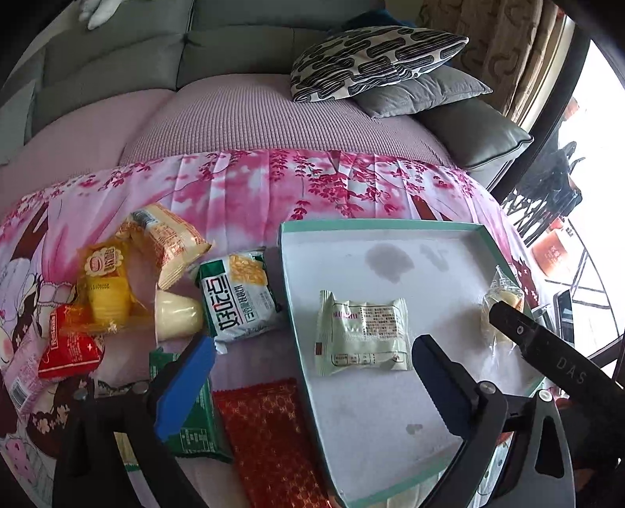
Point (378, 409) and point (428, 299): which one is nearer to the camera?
point (378, 409)
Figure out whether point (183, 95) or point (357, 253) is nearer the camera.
point (357, 253)
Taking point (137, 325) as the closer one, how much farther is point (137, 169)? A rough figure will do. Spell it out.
eleven centimetres
